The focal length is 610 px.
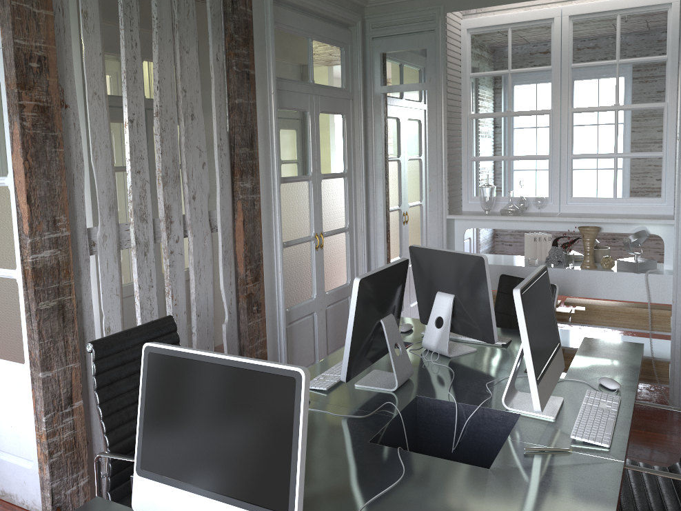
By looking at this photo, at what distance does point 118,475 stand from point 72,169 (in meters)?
1.20

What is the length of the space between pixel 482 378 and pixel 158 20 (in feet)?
7.18

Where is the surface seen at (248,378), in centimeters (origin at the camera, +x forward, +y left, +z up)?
(140, 21, -28)

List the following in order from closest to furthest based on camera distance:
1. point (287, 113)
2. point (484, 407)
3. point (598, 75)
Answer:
point (484, 407), point (287, 113), point (598, 75)

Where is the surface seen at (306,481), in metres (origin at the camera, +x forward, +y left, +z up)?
(1.81, 0.10, -0.65)

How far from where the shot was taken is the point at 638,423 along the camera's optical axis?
3.76 metres

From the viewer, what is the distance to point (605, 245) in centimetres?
752

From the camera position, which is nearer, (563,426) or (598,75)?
(563,426)

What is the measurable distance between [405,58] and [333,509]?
11.8 feet

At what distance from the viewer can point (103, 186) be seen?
2.62 meters

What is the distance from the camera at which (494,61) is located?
451 cm

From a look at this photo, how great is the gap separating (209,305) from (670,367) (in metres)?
2.92

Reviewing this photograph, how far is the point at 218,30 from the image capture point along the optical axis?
320 centimetres

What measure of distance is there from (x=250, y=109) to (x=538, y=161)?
225cm

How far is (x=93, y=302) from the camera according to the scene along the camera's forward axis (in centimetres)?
440

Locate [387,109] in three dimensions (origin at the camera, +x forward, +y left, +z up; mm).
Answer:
(5118, -401, 1240)

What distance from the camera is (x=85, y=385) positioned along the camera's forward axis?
261 centimetres

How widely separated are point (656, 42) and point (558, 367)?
2.78 m

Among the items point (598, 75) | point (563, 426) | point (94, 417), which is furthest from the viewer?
point (598, 75)

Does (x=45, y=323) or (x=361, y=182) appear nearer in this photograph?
(x=45, y=323)

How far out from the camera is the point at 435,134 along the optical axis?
14.6 ft

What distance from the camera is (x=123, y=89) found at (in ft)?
8.83

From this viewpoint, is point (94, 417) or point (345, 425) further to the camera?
point (94, 417)
